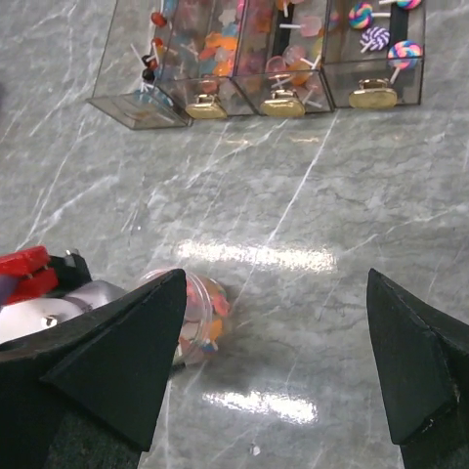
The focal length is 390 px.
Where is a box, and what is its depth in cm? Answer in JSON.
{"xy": [360, 77], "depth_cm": 31.6}
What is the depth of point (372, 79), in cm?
31.5
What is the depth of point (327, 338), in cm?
32.3
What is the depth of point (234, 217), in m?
0.375
